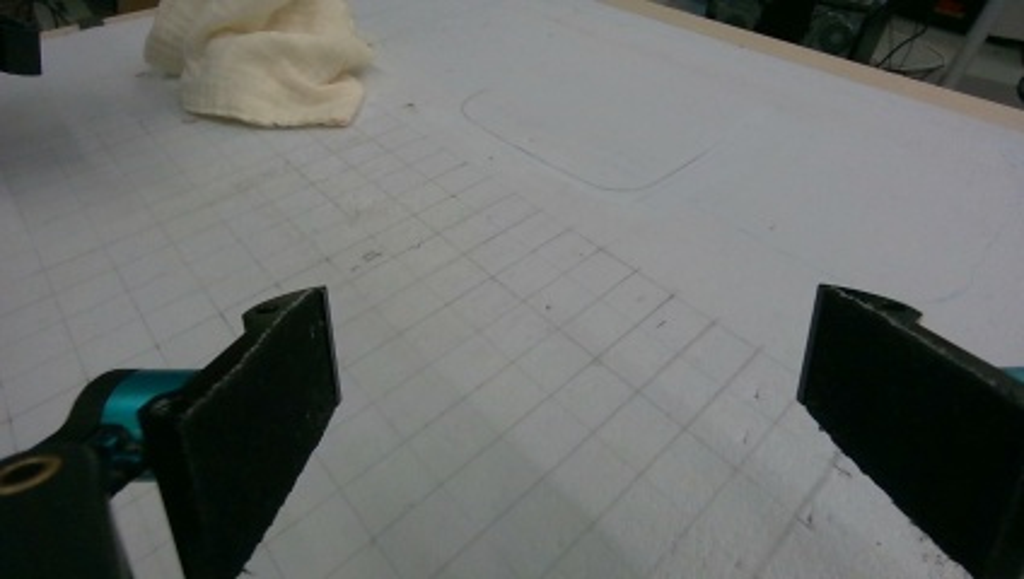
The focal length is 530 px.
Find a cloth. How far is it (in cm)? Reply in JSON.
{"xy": [264, 54], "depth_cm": 31.5}
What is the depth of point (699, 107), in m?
0.331
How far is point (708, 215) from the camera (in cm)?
25.1
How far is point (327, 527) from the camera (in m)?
0.150
